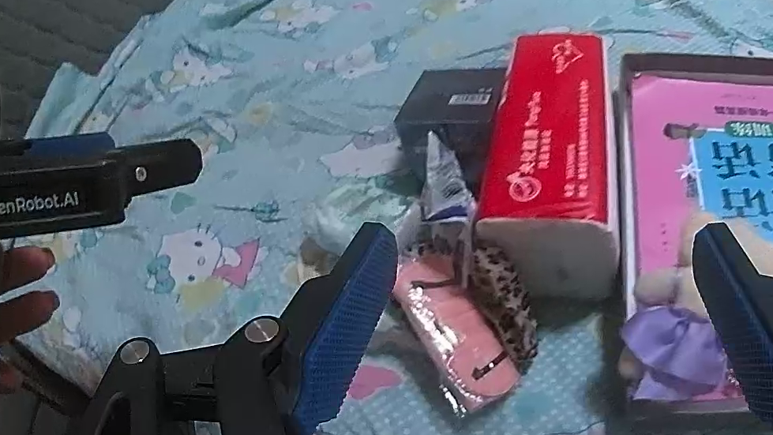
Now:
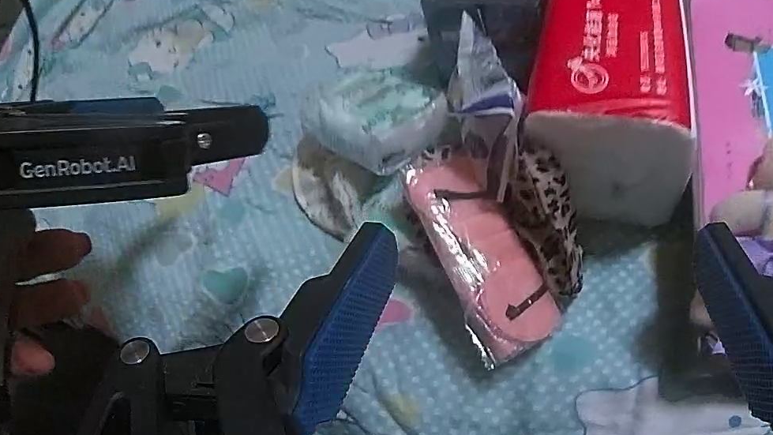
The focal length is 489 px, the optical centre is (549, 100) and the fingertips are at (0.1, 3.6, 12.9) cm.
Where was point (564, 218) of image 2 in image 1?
[516, 298]
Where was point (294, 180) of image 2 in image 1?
[299, 274]
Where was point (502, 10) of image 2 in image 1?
[462, 127]
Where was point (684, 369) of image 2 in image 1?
[625, 414]
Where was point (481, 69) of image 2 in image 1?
[444, 181]
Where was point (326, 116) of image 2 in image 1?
[322, 224]
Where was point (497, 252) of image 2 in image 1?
[464, 328]
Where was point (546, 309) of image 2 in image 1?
[507, 371]
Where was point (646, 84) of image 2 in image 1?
[570, 189]
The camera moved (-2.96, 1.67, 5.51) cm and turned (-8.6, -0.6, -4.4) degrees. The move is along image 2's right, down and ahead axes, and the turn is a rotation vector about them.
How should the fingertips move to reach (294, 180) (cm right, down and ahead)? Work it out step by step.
Match in image 1: (299, 274)
Lens distortion: too large to triangulate
Estimated depth ≈ 26.6 cm
Right of the camera ≈ -15.6 cm
Down from the camera ≈ 4.8 cm
Offset = (right, down, depth) - fingertips = (-15.6, 4.8, 26.6) - (0.1, 3.6, 12.9) = (-15.7, 1.2, 13.7) cm
Would the fingertips close on that exact spot? no
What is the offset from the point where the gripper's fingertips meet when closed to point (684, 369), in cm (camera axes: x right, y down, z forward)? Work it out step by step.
Match in image 1: (625, 414)
Lens distortion: too large to triangulate
Estimated depth ≈ 19.5 cm
Right of the camera ≈ 6.2 cm
Down from the camera ≈ 12.4 cm
Offset = (right, down, depth) - fingertips = (6.2, 12.4, 19.5) - (0.1, 3.6, 12.9) = (6.1, 8.8, 6.6) cm
Would the fingertips close on that exact spot? no
